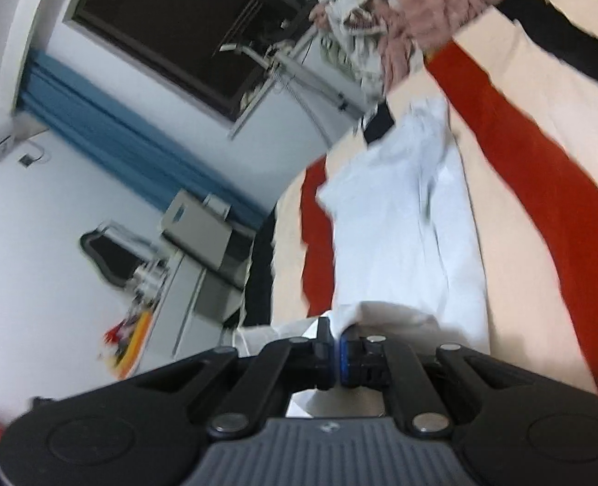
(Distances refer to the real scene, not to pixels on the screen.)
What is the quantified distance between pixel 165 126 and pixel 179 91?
0.254m

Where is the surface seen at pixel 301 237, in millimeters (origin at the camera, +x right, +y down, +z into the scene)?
(5, -13, 704)

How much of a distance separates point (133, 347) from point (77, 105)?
61.52 inches

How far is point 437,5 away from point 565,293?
102.8 cm

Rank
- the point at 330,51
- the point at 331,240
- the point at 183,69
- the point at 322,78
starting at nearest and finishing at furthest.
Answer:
the point at 331,240, the point at 330,51, the point at 322,78, the point at 183,69

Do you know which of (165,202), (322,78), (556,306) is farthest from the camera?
(165,202)

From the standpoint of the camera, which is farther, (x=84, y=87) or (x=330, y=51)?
(x=84, y=87)

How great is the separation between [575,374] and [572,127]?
27.9 centimetres

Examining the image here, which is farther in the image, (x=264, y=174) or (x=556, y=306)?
(x=264, y=174)

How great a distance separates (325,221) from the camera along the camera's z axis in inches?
26.03

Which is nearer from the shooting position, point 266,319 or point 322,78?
point 266,319

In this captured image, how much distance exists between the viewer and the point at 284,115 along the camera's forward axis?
1833 millimetres

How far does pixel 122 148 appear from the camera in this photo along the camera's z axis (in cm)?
194.4

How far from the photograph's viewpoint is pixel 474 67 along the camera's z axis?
0.488m

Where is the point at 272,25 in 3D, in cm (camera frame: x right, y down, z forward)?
(-17.2, -120.9, 163.1)

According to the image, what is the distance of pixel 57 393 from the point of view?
1152mm

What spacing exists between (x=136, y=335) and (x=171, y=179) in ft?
3.685

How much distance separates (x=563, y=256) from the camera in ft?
0.788

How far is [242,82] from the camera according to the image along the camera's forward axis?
1858mm

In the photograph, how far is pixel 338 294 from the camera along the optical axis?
494mm

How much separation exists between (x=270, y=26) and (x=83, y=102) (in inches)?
49.46

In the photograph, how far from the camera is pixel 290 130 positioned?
1889mm

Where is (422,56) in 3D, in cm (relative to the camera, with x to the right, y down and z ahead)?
(43.1, -67.7, 104.7)
